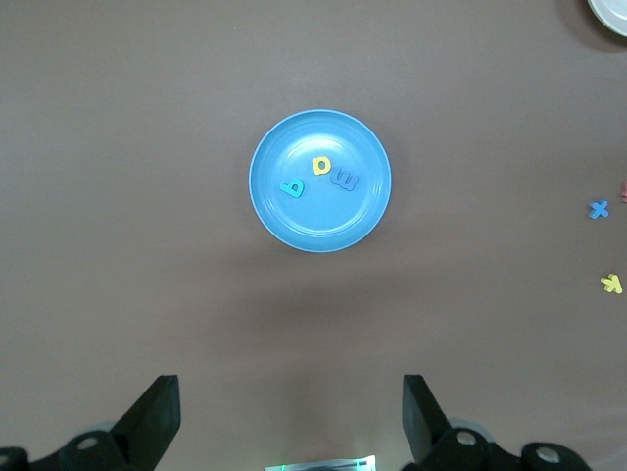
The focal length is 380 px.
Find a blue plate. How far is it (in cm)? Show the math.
Position in the image: (320, 176)
Edge pixels: (270, 130), (370, 231)
Apparent size = sqrt((370 - 270)**2 + (231 - 130)**2) = 142 px
Real size ~ 19.7 cm
Distance = focal length * real size / apparent size = 380 * 19.7 / 142 = 52.7 cm
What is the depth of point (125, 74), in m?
0.518
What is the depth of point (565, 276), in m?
0.584
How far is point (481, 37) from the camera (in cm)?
51.2
